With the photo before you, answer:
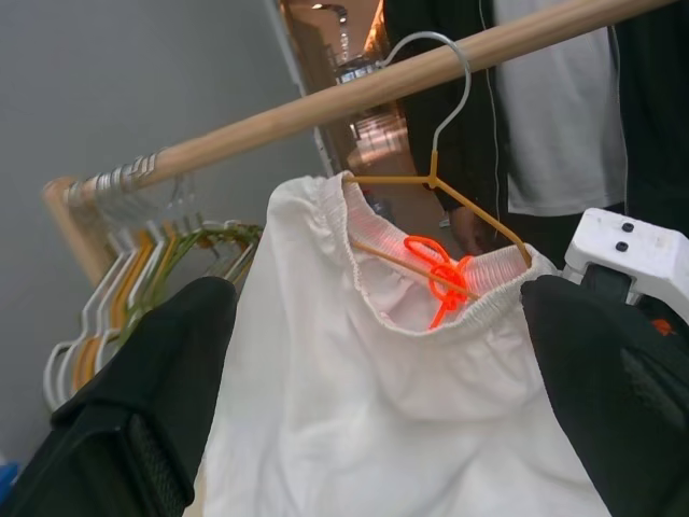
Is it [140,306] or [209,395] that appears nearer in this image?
[209,395]

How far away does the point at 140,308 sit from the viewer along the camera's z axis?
0.356 meters

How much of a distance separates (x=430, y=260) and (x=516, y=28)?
0.167 m

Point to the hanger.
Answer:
[434,180]

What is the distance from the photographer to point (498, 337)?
0.846ft

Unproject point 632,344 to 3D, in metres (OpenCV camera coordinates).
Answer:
(0.047, 0.013, 0.068)

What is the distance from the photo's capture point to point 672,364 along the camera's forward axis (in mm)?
64

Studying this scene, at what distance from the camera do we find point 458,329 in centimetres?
26.5

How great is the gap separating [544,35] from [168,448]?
1.056 feet

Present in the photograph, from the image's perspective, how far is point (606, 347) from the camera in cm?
7.2

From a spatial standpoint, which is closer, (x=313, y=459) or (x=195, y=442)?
(x=195, y=442)

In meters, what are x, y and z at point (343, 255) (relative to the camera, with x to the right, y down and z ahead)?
(0.000, -0.004, 0.310)

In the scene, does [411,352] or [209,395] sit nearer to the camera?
[209,395]

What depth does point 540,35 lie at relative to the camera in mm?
280

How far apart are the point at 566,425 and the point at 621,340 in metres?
0.026

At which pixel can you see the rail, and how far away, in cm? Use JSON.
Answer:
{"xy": [323, 108], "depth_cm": 32.8}

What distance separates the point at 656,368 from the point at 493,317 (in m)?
0.192

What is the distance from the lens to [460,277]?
0.984ft

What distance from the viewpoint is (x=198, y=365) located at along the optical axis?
0.262 feet
